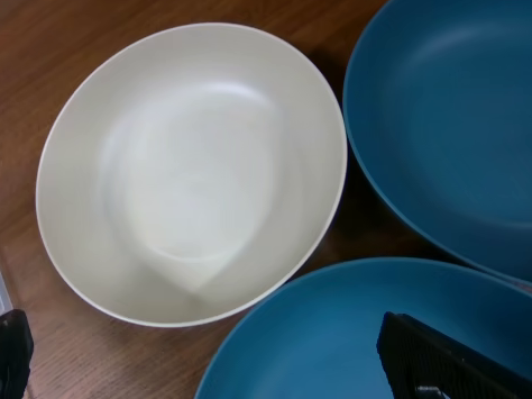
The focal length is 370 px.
[request] Estimate the sideways and vertical offset of the blue plate at (299, 352) from the gripper's line of sight.
[reply] 0.048 m to the right; 0.095 m down
[request] How much farther forward along the tool axis is the blue plate at (299, 352) than the fingertips?
[reply] 0.079 m
